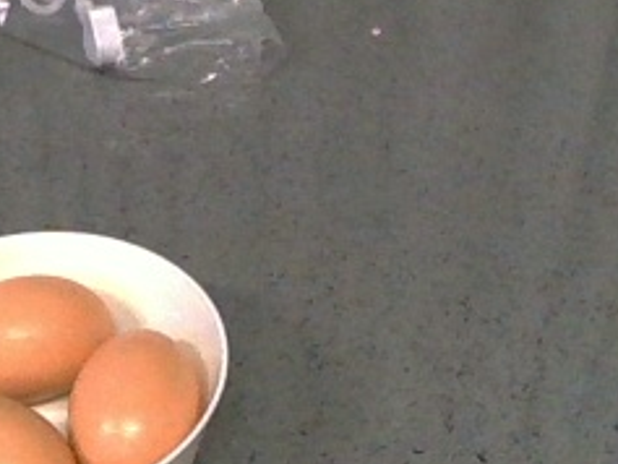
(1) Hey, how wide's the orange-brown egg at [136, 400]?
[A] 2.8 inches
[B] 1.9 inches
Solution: B
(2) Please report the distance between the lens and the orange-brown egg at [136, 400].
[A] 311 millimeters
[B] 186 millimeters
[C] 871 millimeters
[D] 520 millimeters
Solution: A
